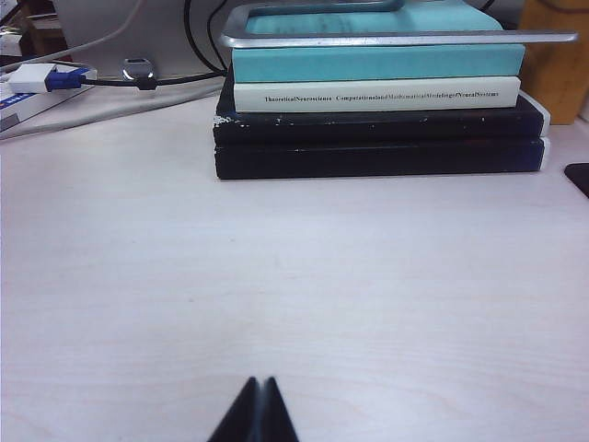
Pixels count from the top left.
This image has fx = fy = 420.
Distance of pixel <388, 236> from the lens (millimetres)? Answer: Around 317 millimeters
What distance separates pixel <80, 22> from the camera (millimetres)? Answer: Around 554 millimeters
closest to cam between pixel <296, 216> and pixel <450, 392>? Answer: Pixel <450, 392>
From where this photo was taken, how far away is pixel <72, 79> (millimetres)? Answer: Around 510 millimeters
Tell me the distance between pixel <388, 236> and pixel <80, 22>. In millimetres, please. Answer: Around 508 millimeters
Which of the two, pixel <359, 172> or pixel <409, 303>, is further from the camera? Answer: Pixel <359, 172>
